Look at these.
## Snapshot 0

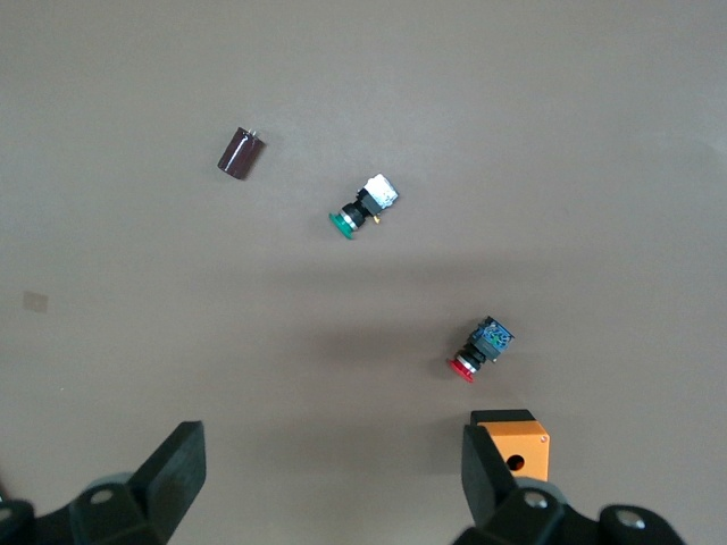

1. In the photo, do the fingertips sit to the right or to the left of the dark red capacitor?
right
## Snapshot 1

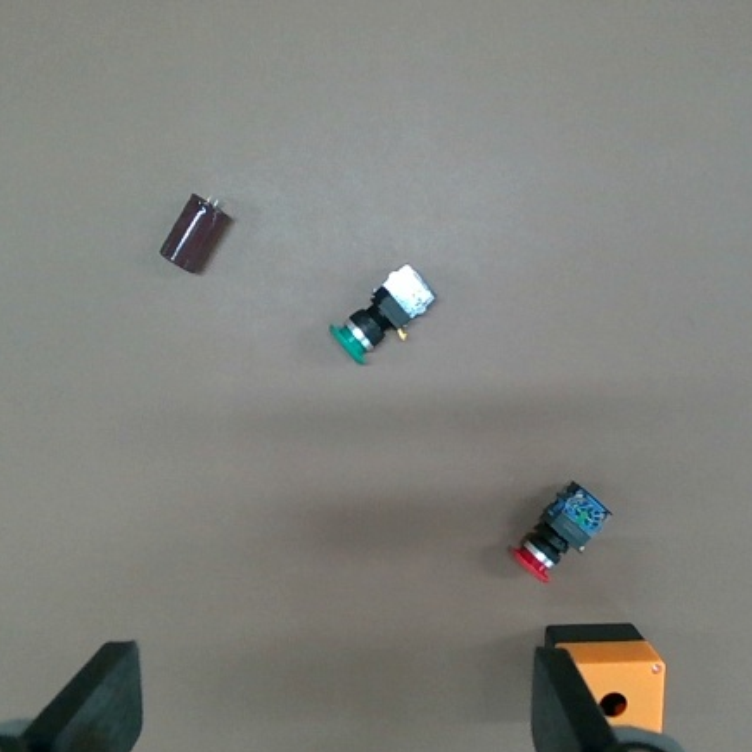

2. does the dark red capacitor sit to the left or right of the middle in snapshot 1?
left
